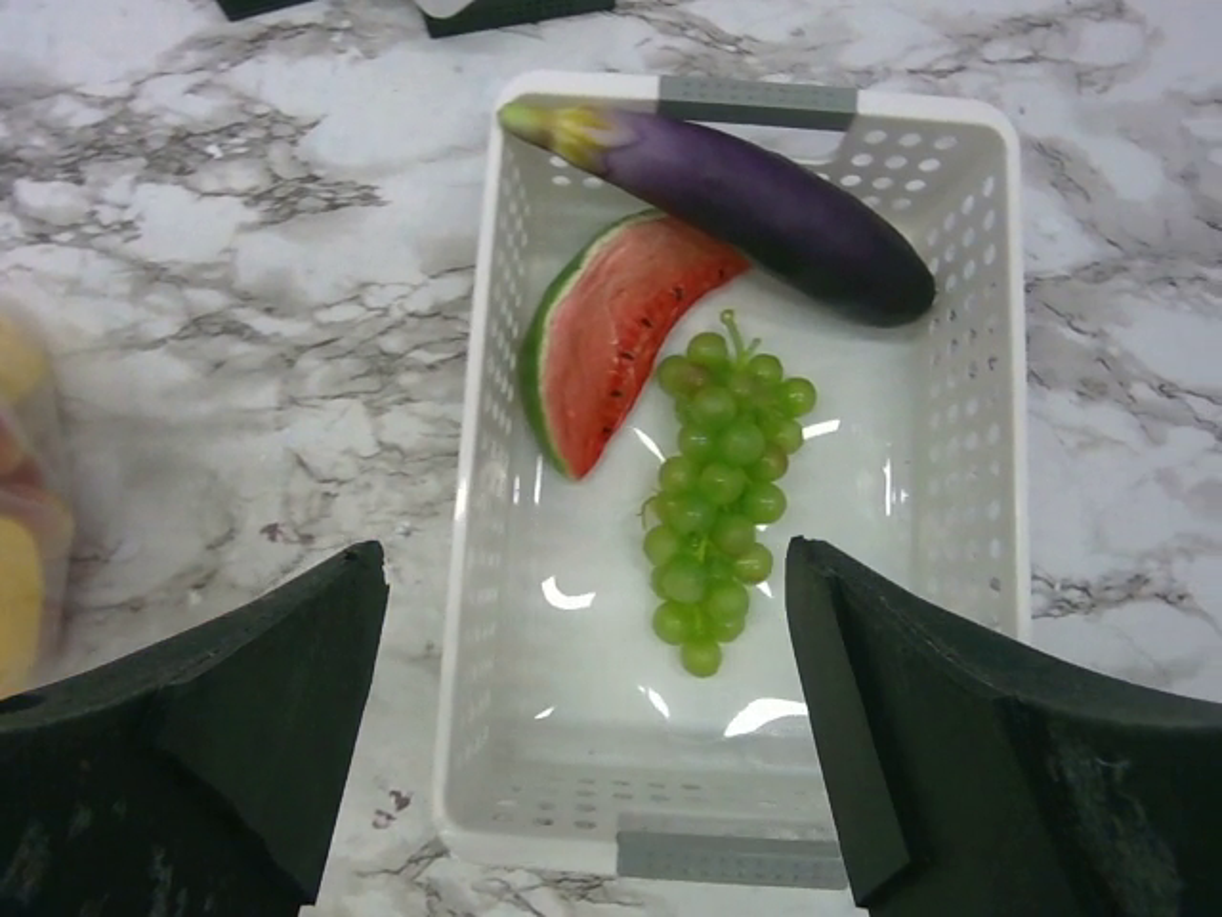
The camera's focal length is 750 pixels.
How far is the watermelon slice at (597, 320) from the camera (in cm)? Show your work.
Actual span ≈ 5.9 cm
Endpoints: (550, 284), (652, 363)
Apparent span = √((652 − 550)² + (363 − 284)²) = 129 px
Distance = focal length × actual span ÷ apparent span = 750 × 5.9 ÷ 129 = 34.3 cm
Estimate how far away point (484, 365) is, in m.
0.28
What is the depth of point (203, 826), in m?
0.08
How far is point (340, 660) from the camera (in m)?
0.12
